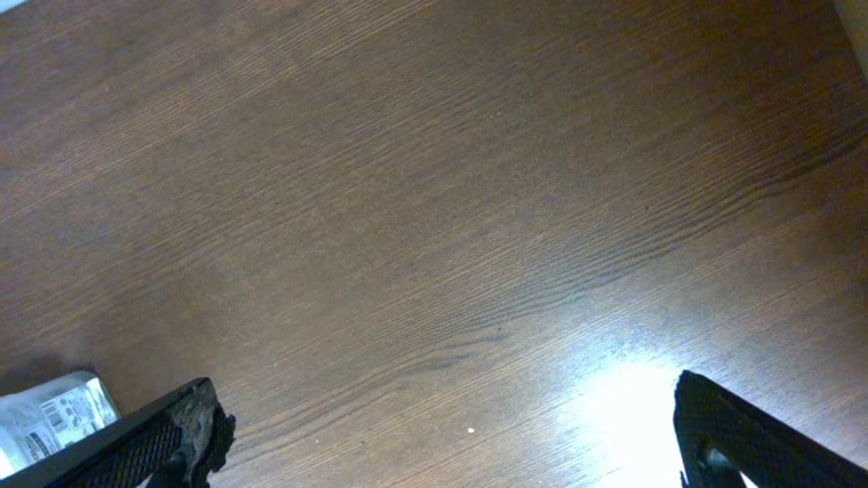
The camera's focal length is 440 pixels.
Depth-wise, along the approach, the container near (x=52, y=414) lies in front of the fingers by 15.2 cm.
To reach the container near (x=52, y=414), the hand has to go left.
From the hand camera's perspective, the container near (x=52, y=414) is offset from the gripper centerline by 16.4 cm down.
